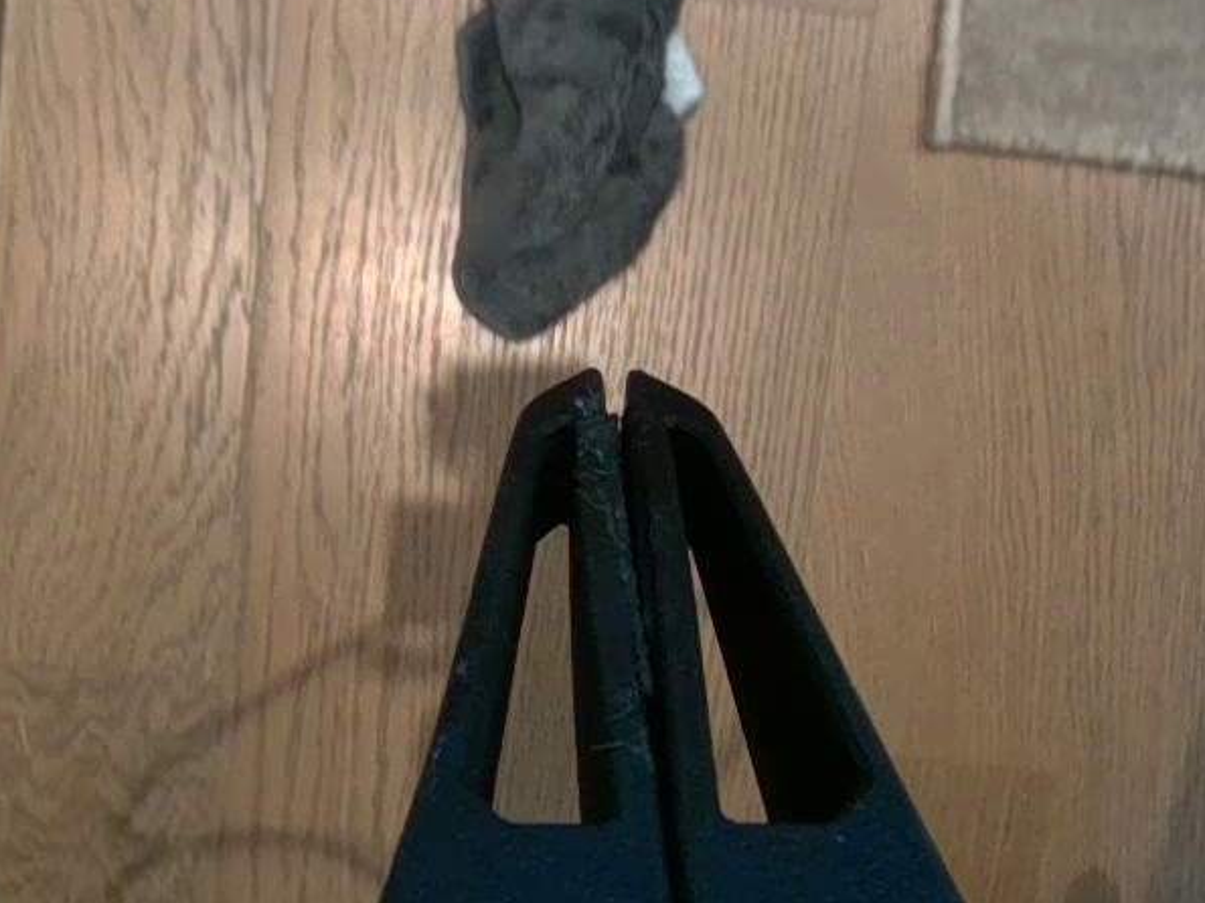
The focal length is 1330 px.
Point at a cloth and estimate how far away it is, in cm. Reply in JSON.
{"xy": [568, 108], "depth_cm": 50.6}
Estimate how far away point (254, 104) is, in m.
0.566
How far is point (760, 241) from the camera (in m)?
0.578
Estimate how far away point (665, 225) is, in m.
0.576
